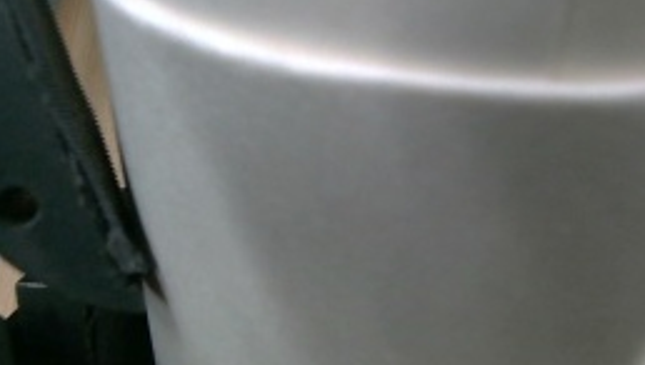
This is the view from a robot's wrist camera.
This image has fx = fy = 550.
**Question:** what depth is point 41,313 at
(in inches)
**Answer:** Around 2.7 inches.

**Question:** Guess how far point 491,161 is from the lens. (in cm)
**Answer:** Around 3.9 centimeters.

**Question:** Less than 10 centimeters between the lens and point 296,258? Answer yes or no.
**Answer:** Yes.

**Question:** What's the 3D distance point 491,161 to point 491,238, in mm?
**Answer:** Around 7 millimeters.

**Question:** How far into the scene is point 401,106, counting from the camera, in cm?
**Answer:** Around 3.8 centimeters.

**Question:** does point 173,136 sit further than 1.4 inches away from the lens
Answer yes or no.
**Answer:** Yes.

